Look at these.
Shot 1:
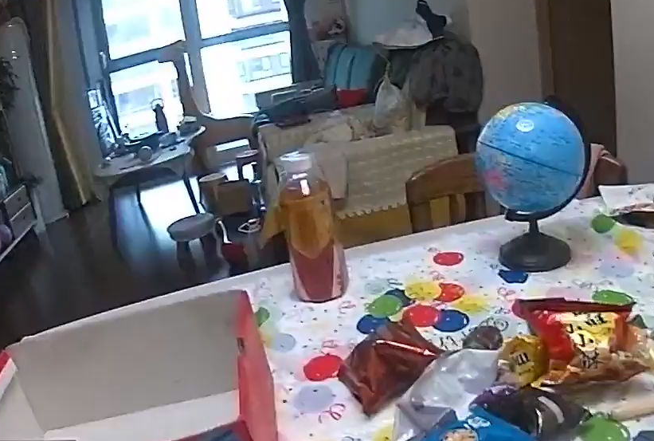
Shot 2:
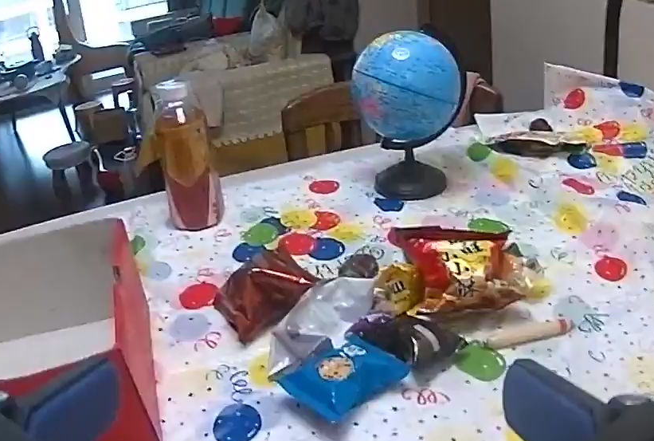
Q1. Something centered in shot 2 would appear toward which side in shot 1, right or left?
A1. Right

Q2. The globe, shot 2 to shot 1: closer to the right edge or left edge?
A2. Right edge

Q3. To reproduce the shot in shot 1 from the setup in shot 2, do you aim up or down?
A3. Up

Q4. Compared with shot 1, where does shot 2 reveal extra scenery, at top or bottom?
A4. Bottom

